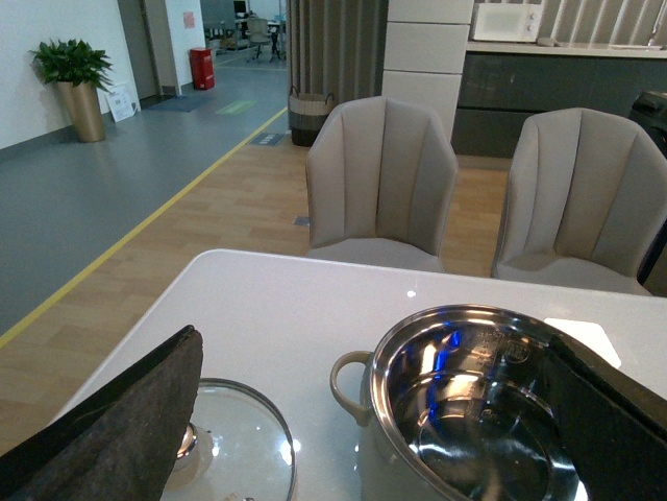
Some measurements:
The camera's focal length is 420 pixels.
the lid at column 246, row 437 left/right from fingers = Left by 11 centimeters.
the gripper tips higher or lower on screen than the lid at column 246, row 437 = Higher.
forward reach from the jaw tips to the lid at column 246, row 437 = 24 centimeters.
